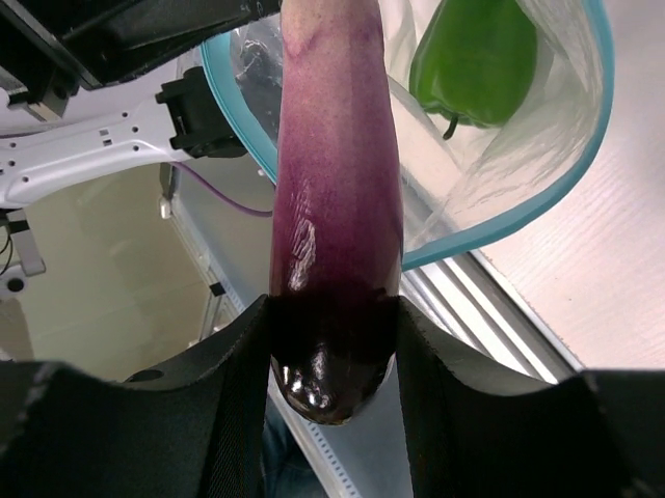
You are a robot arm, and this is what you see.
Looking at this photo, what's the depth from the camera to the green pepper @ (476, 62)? Roughly 0.260 metres.
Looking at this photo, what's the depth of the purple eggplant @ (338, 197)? Roughly 0.122 metres.
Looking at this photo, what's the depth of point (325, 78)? Roughly 0.118 metres.
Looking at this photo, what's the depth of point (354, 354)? Roughly 0.131 metres.
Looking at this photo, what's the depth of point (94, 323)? Roughly 1.484 metres.
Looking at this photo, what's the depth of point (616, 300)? Roughly 0.288 metres.
